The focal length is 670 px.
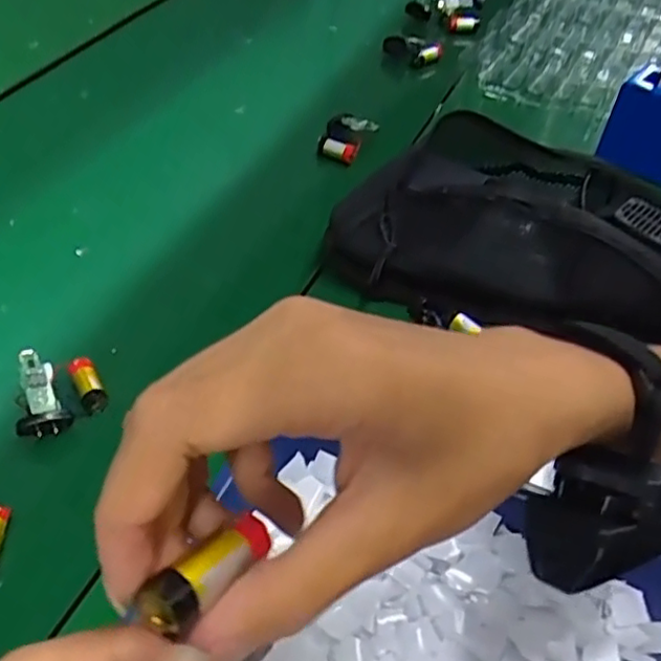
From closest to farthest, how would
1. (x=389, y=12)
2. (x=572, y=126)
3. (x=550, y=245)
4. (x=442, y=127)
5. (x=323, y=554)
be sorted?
1. (x=323, y=554)
2. (x=550, y=245)
3. (x=442, y=127)
4. (x=572, y=126)
5. (x=389, y=12)

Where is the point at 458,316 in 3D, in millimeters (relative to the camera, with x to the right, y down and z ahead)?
(88, -9, 466)

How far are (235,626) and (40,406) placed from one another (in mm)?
287

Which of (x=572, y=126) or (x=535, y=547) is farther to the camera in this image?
(x=572, y=126)

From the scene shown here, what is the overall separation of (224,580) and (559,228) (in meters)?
0.371

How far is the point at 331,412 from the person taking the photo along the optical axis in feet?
0.495

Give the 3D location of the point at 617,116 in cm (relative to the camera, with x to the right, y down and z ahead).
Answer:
(26.7, -19.8, 63.3)

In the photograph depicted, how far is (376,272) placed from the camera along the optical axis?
1.608 ft

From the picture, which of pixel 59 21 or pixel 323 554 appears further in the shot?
pixel 59 21

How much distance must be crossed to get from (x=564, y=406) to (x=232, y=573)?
0.106m

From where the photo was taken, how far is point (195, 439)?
145 mm

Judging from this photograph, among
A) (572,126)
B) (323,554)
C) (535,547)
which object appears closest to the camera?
(323,554)

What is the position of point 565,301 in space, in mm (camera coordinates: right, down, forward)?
(161, -20, 464)

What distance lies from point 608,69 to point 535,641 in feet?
2.160

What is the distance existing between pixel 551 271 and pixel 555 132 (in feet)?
1.034

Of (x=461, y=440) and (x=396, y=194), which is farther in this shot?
(x=396, y=194)

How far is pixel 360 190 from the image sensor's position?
1.631 feet

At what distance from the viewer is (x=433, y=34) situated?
805 mm

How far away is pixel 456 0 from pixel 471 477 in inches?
30.92

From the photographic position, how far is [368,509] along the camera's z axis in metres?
0.169

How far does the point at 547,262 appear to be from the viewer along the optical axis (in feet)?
1.516

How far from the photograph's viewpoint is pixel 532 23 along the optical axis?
0.805 metres

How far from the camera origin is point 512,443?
18.0 centimetres
